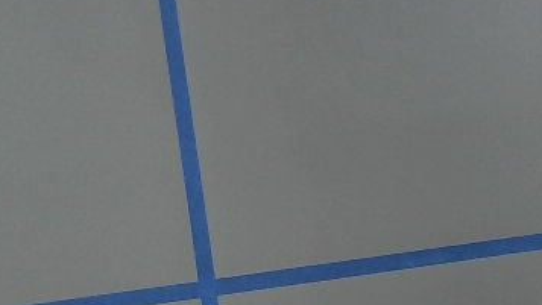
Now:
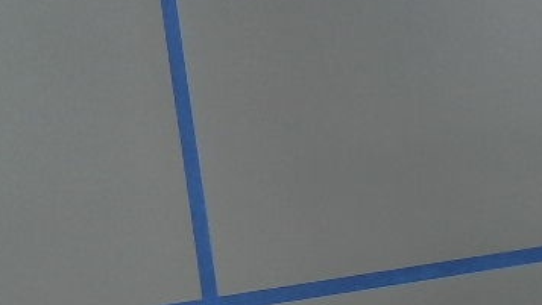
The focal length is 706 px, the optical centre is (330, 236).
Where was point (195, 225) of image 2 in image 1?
[191, 202]
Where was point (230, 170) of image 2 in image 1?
[229, 145]
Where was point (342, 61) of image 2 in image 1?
[350, 29]
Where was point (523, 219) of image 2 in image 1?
[538, 202]
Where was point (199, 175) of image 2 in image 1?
[196, 149]
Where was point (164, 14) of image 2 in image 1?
out of view
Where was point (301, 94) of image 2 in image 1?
[306, 65]
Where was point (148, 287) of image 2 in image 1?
[140, 268]
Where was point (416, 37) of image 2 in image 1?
[430, 5]
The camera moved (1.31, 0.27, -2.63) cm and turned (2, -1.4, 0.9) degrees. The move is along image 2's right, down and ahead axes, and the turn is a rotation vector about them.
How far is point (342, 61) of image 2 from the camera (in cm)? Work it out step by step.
Match in image 1: (350, 29)
Lens distortion: small
Without the rotation = (350, 29) rotated by (-2, 1.4, -0.9) degrees = (364, 55)
Disparity in x = 364 - 342 = 22 px
Pixels from centre = 364 - 330 = 34 px
Depth = (focal length * move right - pixels from centre * move ahead) / disparity = (706 * 1.31 - 34 * (-2.63)) / 22 = (924.86 - (-89.42)) / 22 = 1014.28 / 22 = 46.1 cm
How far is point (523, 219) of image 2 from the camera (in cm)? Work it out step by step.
Match in image 1: (538, 202)
Lens distortion: small
Without the rotation = (538, 202) rotated by (-2, 1.4, -0.9) degrees = (556, 223)
Disparity in x = 556 - 523 = 33 px
Pixels from centre = 556 - 330 = 226 px
Depth = (focal length * move right - pixels from centre * move ahead) / disparity = (706 * 1.31 - 226 * (-2.63)) / 33 = (924.86 - (-594.38)) / 33 = 1519.24 / 33 = 46.0 cm
